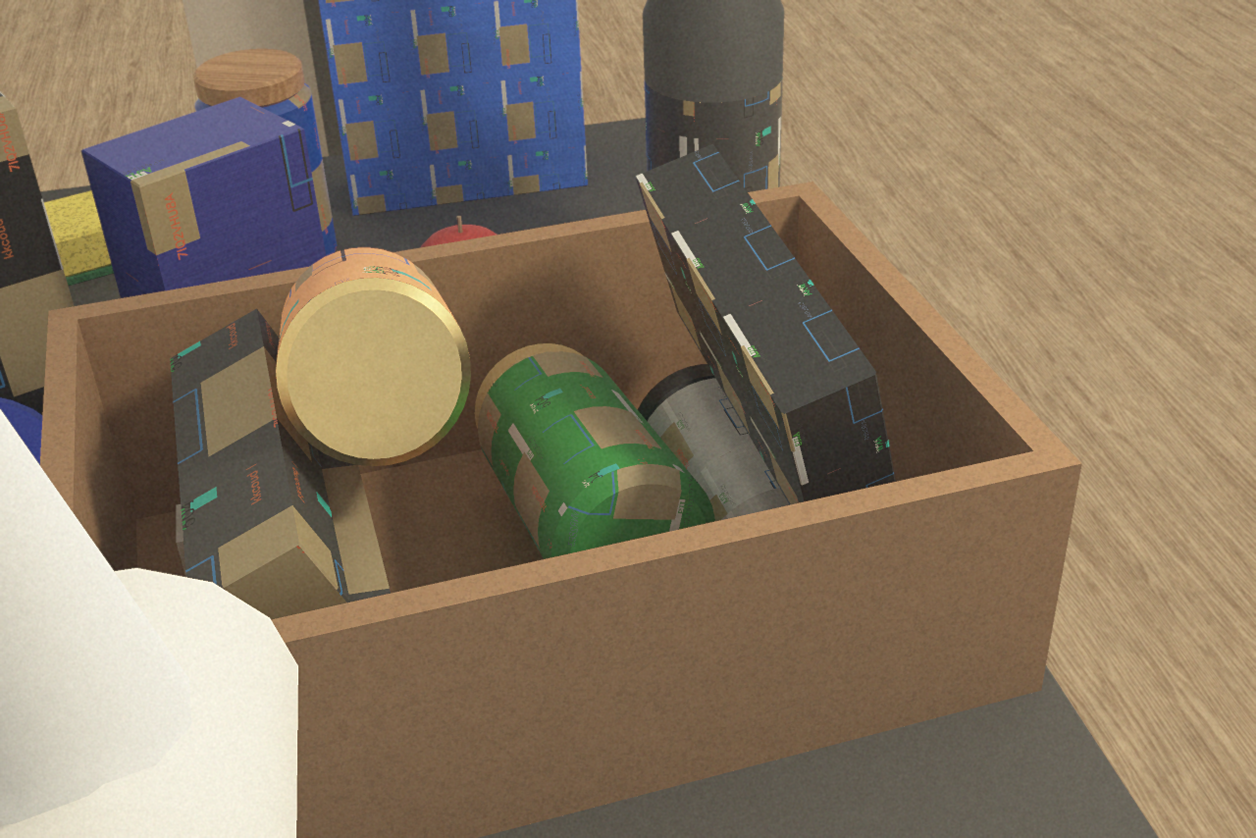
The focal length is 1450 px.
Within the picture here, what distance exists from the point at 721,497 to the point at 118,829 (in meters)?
0.37

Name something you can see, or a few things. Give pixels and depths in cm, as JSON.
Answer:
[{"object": "box", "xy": [250, 478], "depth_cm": 55.2}, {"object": "jar", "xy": [580, 454], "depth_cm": 60.1}]

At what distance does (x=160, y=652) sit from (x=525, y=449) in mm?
327

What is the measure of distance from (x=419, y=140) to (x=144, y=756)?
0.73m

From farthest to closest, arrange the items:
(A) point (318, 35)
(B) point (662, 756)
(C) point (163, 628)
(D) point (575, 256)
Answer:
(A) point (318, 35) > (D) point (575, 256) > (B) point (662, 756) > (C) point (163, 628)

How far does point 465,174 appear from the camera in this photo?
1005 millimetres

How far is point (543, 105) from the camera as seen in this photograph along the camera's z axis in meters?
0.99

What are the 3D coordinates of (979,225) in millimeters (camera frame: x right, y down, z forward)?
(624, -344, 2572)

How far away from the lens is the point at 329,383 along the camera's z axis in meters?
0.55

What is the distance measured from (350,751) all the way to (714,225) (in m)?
0.26

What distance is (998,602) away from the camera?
57.6 centimetres

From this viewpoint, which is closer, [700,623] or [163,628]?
[163,628]

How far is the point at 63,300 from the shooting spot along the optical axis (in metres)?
0.74

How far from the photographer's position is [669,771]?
0.57 meters

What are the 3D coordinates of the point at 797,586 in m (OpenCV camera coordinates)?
(0.063, 0.062, 0.538)

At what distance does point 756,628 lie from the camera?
0.54 meters

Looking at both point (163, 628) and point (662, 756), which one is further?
point (662, 756)

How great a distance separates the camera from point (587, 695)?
53.7 centimetres
